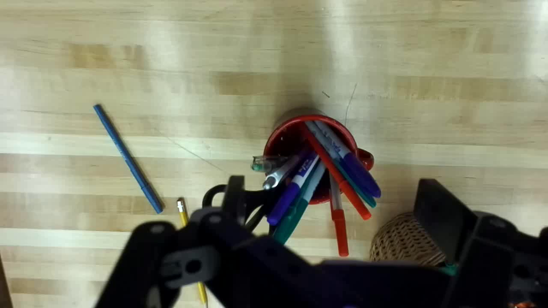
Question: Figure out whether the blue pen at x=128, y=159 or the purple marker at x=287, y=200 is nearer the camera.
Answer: The purple marker.

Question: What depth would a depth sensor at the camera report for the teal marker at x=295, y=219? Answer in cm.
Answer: 29.0 centimeters.

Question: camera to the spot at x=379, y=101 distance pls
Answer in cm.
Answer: 36.2 centimeters.

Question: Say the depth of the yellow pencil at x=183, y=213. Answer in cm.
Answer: 40.0 centimeters.

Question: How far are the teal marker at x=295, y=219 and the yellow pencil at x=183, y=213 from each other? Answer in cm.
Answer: 17.5 centimeters.

